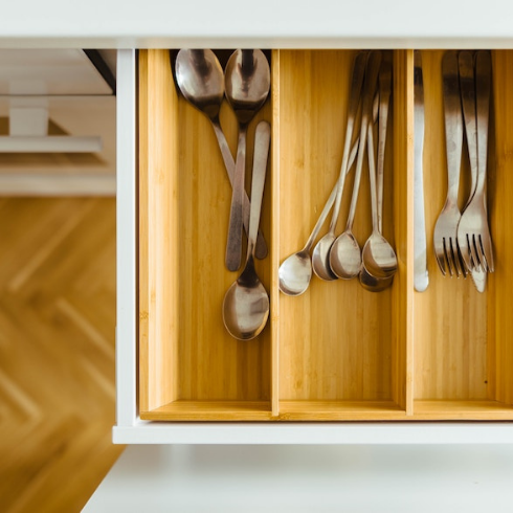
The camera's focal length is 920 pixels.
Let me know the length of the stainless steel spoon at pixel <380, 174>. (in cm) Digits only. 20.9
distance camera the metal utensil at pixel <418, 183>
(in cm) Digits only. 82.8
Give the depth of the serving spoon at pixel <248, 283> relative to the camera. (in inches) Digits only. 32.7
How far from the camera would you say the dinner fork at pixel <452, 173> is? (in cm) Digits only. 83.2
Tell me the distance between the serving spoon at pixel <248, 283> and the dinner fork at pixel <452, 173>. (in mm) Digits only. 209
